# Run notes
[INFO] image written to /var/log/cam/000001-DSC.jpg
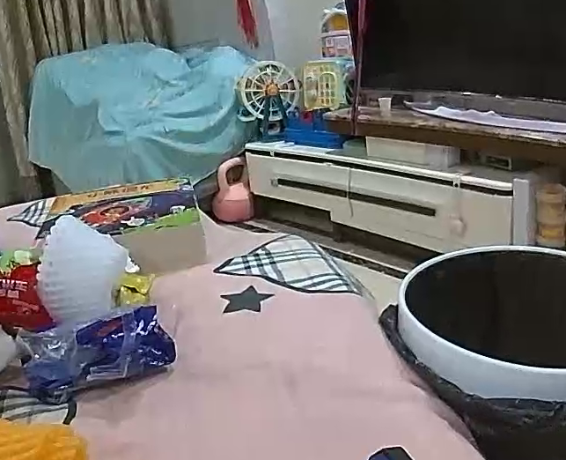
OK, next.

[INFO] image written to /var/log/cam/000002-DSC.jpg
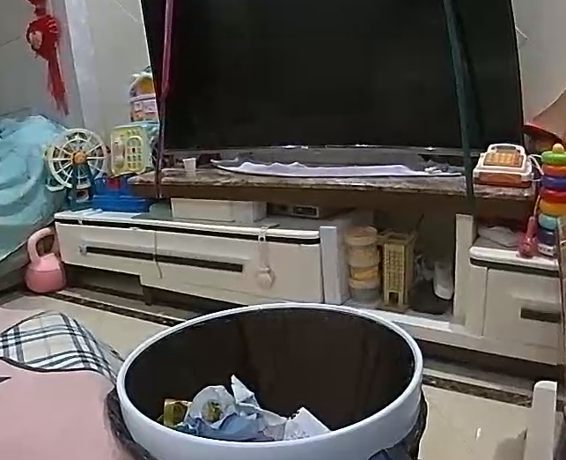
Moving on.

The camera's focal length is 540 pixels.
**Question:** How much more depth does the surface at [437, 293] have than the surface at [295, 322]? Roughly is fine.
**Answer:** 1.0 m

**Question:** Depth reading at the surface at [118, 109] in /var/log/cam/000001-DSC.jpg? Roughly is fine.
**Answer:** 2.1 m

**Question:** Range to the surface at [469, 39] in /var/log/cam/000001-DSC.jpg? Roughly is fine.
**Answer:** 1.5 m

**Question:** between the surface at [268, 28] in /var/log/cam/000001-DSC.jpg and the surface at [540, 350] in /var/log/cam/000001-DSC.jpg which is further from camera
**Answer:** The surface at [268, 28] in /var/log/cam/000001-DSC.jpg

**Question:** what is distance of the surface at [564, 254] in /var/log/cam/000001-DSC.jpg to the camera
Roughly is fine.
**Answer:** 0.4 m

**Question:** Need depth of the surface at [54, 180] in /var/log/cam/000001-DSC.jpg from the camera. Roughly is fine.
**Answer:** 2.5 m

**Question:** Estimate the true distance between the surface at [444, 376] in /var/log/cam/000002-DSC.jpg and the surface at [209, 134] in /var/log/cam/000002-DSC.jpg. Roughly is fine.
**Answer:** 1.0 m

